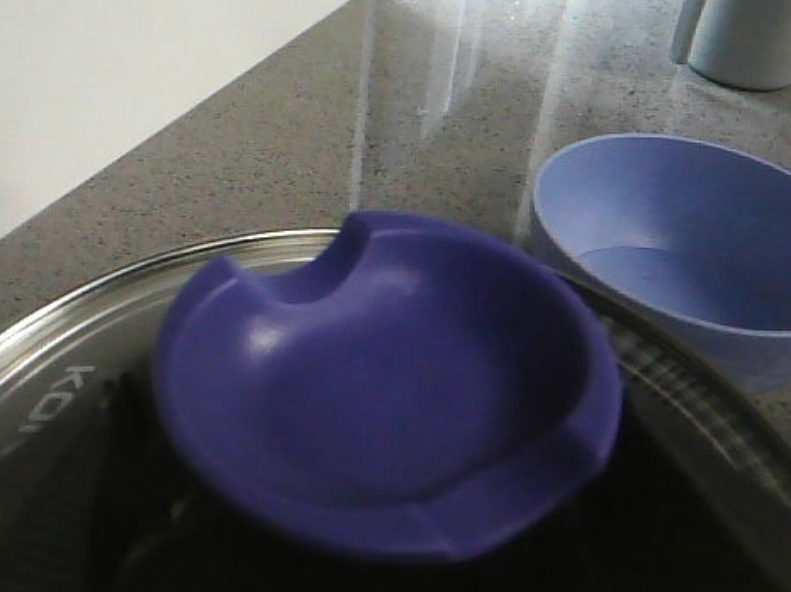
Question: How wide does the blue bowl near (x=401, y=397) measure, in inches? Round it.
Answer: About 2 in

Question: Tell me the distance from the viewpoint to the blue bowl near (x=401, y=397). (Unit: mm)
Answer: About 114 mm

